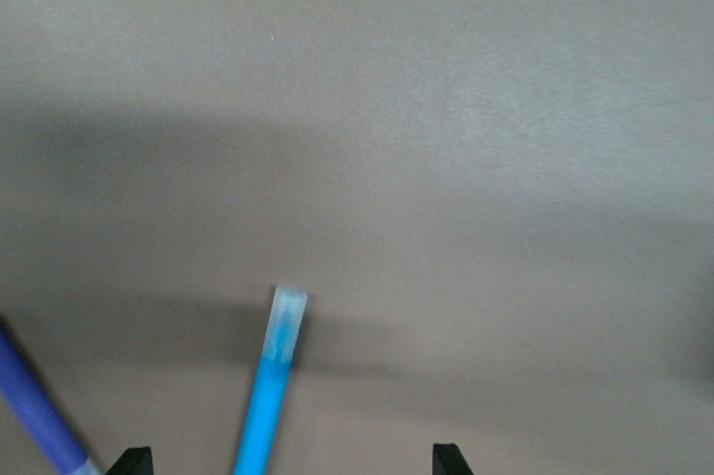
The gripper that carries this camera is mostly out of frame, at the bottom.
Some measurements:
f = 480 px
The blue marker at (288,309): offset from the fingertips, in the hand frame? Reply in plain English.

That's 0.006 m left, 0.038 m up and 0.071 m forward.

